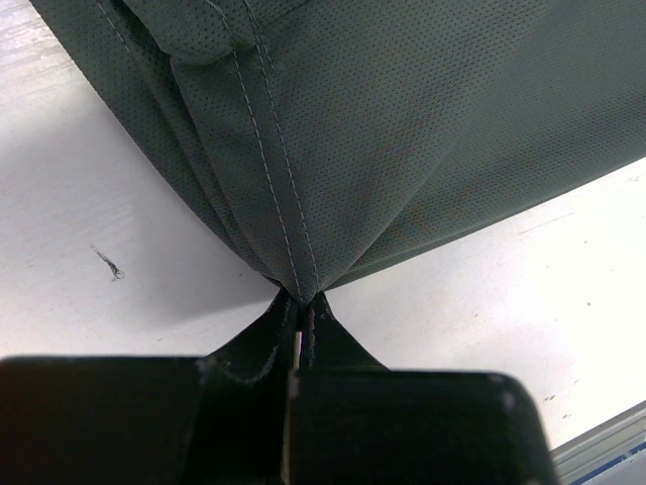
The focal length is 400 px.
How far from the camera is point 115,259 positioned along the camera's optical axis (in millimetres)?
125

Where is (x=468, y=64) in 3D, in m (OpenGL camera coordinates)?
(0.046, 0.056, -0.121)

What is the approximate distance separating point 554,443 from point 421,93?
318mm

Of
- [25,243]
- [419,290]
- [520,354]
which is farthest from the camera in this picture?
[520,354]

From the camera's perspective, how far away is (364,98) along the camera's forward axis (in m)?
0.118

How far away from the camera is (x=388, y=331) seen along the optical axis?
183 millimetres

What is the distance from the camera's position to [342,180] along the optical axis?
126 millimetres

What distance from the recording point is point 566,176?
0.159m

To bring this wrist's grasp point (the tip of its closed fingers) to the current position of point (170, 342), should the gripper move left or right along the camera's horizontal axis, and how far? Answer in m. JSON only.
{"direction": "left", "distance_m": 0.051}

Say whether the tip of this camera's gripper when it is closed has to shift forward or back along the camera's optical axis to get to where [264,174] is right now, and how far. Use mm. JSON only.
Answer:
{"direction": "back", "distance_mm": 32}

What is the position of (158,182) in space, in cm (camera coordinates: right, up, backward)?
(-4.8, 1.9, -11.7)

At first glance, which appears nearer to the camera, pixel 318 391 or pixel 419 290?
pixel 318 391

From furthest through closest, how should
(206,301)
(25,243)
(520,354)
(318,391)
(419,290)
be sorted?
1. (520,354)
2. (419,290)
3. (206,301)
4. (25,243)
5. (318,391)

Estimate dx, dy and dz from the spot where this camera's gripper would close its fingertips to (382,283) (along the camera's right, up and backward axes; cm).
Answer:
(3.1, 0.2, -1.8)

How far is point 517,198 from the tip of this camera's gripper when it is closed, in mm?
92

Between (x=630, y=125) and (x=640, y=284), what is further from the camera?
(x=640, y=284)

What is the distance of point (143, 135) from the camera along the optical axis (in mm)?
106

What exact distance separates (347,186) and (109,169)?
70mm

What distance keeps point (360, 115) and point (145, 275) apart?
8.6 centimetres

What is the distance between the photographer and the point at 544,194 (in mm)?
160

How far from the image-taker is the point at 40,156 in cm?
10.4

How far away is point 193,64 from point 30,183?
56 millimetres

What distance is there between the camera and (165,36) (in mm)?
92

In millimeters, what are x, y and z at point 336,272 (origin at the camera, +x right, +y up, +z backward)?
(5, -9, -137)

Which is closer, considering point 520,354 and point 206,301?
point 206,301

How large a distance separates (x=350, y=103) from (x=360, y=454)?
0.345 ft

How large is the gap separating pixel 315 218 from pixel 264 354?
0.056 metres
